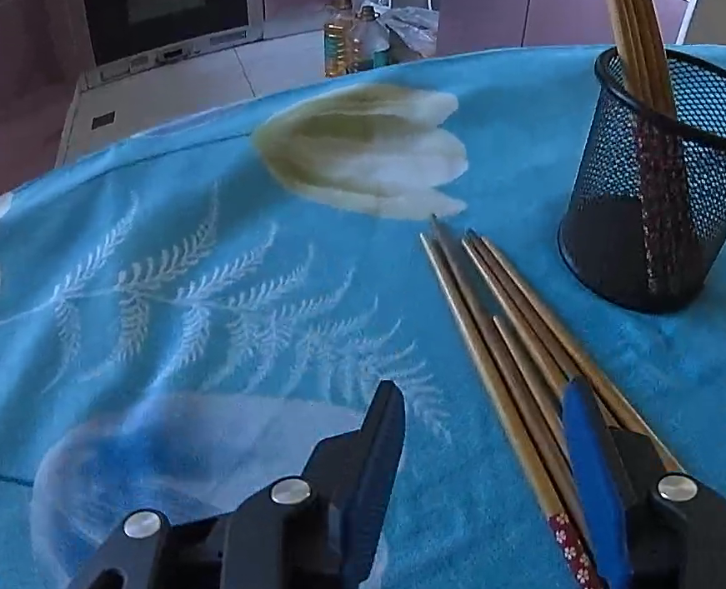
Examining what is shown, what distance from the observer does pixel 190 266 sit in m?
0.239

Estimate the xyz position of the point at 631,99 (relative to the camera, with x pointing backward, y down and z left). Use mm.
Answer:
(-155, -70, -93)

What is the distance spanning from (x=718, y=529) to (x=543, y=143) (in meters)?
0.281

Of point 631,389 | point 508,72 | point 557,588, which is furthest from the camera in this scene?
point 508,72

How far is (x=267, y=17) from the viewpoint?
7.030 feet

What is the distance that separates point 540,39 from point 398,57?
32.59 inches

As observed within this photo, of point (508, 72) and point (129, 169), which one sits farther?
point (508, 72)

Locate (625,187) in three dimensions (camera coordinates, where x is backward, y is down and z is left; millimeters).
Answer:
(-184, -43, -105)

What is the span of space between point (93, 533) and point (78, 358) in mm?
79

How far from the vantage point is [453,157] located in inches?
11.43

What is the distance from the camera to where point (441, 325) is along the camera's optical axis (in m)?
0.213

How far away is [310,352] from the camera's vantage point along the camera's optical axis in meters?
0.207

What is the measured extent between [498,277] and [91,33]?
93.13 inches

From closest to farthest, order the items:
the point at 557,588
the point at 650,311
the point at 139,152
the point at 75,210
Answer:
the point at 557,588 → the point at 650,311 → the point at 75,210 → the point at 139,152

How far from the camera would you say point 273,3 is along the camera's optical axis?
2098 mm

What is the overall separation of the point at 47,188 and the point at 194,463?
195 mm

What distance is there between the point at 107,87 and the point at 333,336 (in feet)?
7.607

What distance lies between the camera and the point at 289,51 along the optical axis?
83.34 inches

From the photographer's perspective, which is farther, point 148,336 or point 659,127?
point 148,336

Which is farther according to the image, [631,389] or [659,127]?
[631,389]

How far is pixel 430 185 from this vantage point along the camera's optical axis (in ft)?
0.901

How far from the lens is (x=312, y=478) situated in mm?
90

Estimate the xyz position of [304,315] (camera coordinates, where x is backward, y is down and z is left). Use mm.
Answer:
(-219, 9, 25)
